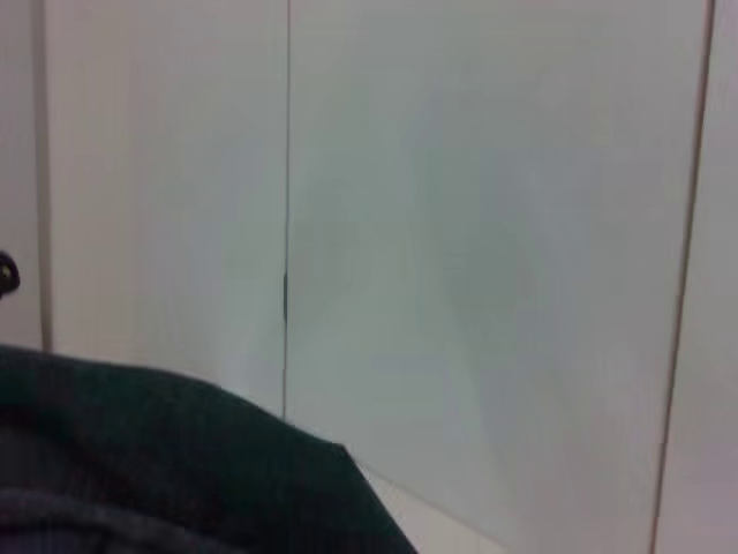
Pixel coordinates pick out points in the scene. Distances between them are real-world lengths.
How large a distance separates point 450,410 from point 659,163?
222 mm

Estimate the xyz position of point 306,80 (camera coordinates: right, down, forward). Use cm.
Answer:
(-5.8, -16.4, 57.8)

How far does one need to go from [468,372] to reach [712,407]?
0.160 m

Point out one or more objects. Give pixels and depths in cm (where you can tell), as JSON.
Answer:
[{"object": "bag", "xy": [138, 461]}, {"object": "pale panelled wall", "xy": [484, 231], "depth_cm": 45.3}]

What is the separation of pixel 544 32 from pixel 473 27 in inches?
2.25

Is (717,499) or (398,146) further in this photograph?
(398,146)

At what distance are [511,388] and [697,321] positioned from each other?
0.421 ft

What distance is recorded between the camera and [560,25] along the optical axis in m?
0.398

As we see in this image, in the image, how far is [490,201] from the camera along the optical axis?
1.467ft

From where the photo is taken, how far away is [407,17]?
48.9cm

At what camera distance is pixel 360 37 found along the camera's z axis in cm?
52.7

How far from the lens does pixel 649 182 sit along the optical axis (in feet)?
1.203

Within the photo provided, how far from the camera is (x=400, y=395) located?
1.752 ft

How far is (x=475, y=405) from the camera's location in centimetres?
47.4

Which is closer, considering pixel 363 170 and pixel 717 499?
pixel 717 499

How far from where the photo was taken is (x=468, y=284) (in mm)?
467

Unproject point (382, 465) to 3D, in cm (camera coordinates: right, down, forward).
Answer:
(0.4, 14.9, 55.9)
